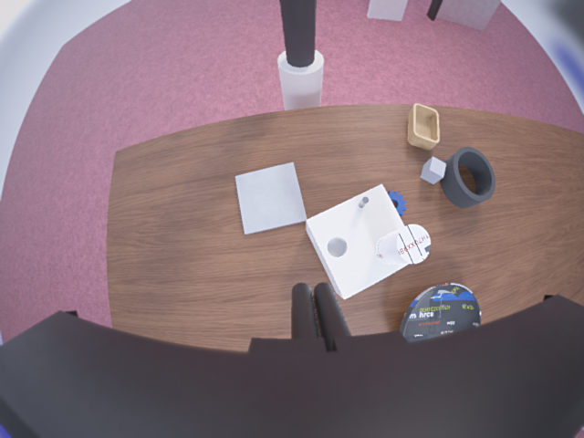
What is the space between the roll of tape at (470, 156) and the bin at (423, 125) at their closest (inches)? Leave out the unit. 1.3
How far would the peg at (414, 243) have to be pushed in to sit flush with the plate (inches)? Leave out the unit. 2.6
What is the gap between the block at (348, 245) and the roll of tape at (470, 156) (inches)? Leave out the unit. 5.2
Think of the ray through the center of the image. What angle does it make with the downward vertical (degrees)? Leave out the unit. 12
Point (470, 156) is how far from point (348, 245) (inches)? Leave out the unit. 11.1
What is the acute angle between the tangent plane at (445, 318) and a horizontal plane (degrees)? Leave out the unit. 0
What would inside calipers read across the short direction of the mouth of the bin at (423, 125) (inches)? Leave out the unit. 1.7
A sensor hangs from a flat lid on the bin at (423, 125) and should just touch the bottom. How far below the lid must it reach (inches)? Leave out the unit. 1.0
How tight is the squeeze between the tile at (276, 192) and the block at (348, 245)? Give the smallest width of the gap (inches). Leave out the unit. 0.5
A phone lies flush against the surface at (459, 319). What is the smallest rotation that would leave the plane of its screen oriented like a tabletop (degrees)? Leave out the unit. 40
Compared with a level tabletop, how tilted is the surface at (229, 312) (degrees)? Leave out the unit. 0
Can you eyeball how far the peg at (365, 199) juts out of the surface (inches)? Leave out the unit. 0.8
